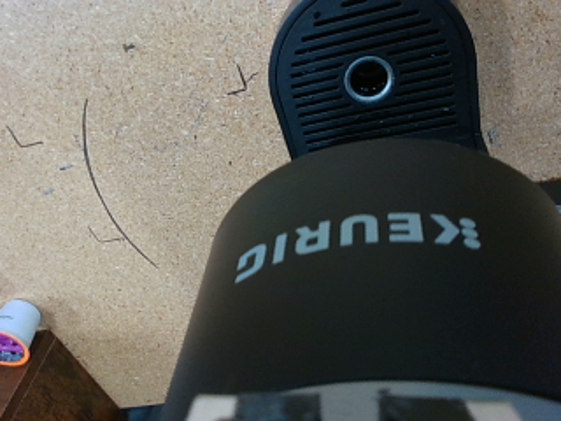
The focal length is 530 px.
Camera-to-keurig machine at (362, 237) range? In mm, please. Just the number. 117
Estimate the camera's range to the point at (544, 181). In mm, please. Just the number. 380
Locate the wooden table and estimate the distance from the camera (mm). (123, 106), 373 mm
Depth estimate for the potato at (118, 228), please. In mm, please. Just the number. Not visible
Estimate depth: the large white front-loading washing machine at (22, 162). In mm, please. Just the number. Not in this picture
